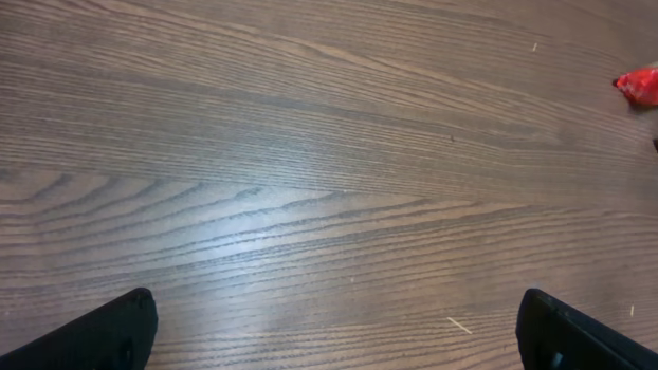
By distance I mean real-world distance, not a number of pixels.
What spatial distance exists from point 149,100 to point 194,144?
5.0 centimetres

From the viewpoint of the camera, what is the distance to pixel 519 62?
1.607ft

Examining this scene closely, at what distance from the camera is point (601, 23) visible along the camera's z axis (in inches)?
24.10

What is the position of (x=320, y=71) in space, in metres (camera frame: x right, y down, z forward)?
(-0.009, -0.118, 0.356)

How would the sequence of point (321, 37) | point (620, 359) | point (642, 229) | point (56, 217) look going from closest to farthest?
point (620, 359), point (56, 217), point (321, 37), point (642, 229)

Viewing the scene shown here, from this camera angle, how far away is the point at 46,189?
0.243 m

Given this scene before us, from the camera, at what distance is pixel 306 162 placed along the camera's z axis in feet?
1.065

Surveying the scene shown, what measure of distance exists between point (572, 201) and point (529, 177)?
0.081 meters

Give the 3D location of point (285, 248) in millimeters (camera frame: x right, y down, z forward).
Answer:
(-38, 55, 296)

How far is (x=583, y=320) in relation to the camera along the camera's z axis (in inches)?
2.84

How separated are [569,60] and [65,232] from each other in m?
0.686

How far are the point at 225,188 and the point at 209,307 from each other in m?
0.095

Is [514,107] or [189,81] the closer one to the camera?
[189,81]

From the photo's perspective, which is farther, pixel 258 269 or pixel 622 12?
pixel 622 12

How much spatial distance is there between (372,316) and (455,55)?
0.339 metres

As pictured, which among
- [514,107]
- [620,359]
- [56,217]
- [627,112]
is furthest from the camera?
[627,112]

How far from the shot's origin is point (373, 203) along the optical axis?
34.1 cm

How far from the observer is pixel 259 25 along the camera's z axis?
34.2 centimetres

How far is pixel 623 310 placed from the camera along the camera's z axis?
0.440 metres

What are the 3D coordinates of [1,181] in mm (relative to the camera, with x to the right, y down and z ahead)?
(-224, -3, 235)

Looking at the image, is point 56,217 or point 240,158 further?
point 240,158

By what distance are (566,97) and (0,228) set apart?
0.663 meters

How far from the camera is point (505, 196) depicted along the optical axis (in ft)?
1.350
